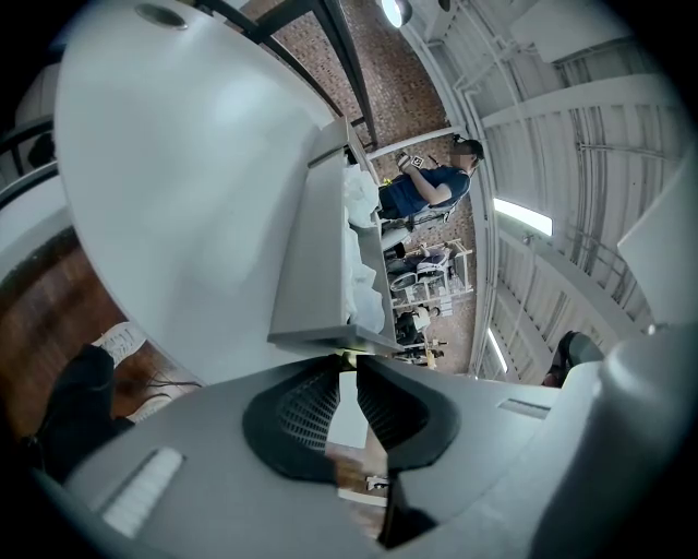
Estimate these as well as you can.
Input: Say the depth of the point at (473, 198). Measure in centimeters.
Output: Around 249.8 cm.
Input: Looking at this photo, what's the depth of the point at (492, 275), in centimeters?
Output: Looks like 291.6 cm.
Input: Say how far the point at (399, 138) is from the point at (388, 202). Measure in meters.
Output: Around 2.274 m, point to point.
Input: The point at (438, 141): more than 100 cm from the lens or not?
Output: Yes.
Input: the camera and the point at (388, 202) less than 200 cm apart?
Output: Yes.
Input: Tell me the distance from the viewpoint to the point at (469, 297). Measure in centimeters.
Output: 359.9 cm, roughly.
